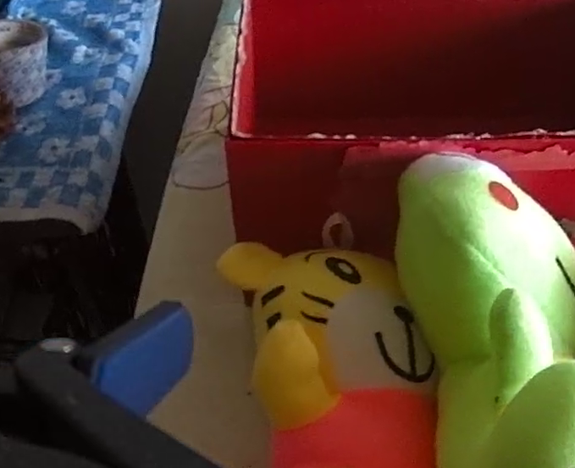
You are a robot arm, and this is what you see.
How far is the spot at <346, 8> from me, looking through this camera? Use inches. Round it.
17 in
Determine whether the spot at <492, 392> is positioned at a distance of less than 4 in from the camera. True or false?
False
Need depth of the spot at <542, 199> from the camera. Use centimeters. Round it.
32 cm
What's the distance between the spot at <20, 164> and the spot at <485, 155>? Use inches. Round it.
15 in
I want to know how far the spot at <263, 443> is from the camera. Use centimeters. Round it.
32 cm
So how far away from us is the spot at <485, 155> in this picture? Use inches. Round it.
12 in
